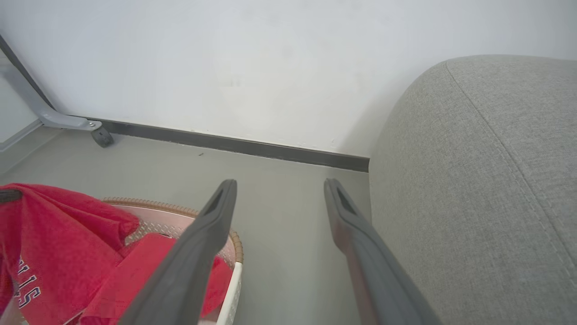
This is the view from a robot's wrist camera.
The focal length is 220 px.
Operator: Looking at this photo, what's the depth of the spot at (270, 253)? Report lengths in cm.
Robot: Approx. 44.2 cm.
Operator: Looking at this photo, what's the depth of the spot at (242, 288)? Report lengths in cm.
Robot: Approx. 39.9 cm.
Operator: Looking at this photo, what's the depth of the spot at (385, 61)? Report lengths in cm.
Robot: Approx. 37.9 cm.
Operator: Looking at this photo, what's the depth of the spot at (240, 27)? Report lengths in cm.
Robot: Approx. 39.6 cm.
